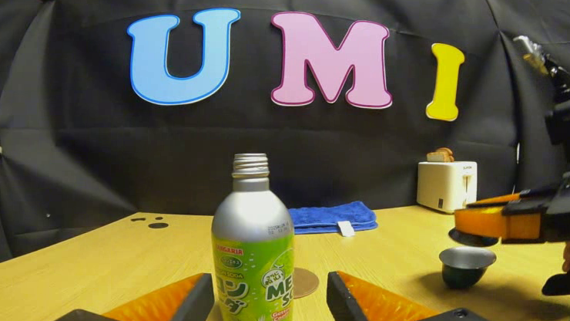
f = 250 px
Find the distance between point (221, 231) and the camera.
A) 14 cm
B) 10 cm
A
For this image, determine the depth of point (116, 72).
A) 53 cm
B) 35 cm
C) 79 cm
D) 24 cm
A
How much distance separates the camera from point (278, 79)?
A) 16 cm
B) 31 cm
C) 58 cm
C
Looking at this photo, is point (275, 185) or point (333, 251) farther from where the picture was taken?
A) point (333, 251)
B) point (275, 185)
B
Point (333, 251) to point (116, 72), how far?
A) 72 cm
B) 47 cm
A
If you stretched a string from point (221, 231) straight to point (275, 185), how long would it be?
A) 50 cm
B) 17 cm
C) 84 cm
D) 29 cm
A
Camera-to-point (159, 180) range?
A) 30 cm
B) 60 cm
B
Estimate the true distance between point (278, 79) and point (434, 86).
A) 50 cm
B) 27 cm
A
